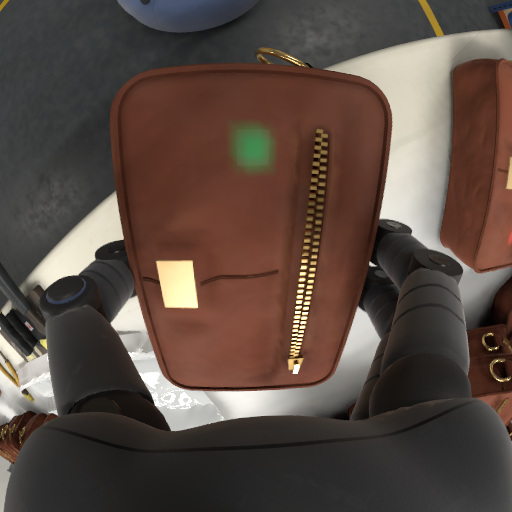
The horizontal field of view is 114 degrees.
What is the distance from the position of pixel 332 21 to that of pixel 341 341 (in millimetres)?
1056

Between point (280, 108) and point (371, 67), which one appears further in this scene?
point (371, 67)

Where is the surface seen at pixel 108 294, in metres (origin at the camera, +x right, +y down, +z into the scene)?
(-0.062, 0.016, 0.096)

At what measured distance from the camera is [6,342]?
0.885 feet

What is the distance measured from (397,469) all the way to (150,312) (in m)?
0.13

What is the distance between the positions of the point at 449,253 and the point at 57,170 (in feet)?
4.17

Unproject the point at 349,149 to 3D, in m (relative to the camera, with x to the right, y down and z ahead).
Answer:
(0.038, -0.044, 0.095)

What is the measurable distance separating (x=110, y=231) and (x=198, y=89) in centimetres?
16.3

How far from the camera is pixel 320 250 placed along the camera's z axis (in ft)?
0.39

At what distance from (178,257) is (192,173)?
0.119 ft

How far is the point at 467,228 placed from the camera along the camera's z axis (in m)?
0.17

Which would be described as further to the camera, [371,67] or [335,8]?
[335,8]

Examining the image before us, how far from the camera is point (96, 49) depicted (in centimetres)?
62.2

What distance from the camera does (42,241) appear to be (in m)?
0.97

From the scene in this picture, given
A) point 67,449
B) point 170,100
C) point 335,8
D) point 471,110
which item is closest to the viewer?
point 67,449

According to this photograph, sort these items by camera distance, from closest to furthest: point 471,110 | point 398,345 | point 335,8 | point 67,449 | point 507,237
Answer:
point 67,449 < point 398,345 < point 471,110 < point 507,237 < point 335,8

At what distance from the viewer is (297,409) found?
1.112 ft

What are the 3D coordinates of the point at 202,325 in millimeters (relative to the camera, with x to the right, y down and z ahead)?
(-28, 37, 131)

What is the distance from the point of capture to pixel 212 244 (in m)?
0.11

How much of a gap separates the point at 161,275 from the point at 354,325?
22.3cm

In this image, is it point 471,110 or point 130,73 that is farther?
point 130,73

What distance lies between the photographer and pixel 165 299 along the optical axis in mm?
117

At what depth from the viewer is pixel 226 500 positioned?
0.02m
